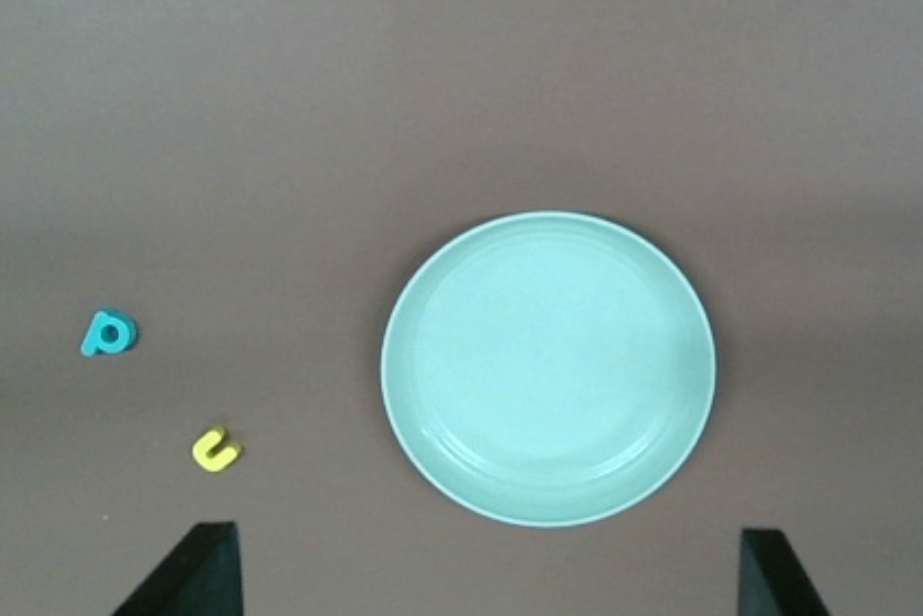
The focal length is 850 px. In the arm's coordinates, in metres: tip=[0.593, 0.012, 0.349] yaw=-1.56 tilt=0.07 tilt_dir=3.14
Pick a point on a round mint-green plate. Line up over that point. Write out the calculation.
Round mint-green plate: at (551, 343)
Where the gripper would land: (529, 234)
Offset right in the picture ≈ 0.012 m
Offset up in the picture ≈ -0.069 m
Picture right, in the arm's axes = (cos(yaw), sin(yaw)) = (cos(-1.56), sin(-1.56)) = (0.011, -1.000)
Picture up, in the arm's axes = (-sin(yaw), cos(yaw)) = (1.000, 0.011)
Move = offset right · picture right + offset up · picture up = 0.012 · (0.011, -1.000) + (-0.069) · (1.000, 0.011) = (-0.069, -0.013) m
New position = tip + move = (0.593, 0.012) + (-0.069, -0.013) = (0.524, -0.001) m
Length of the move = √((-0.069)² + (-0.013)²) = 0.070 m
Lined up to begin with (within 0.02 m)? 0.070 ≥ 0.02, so no
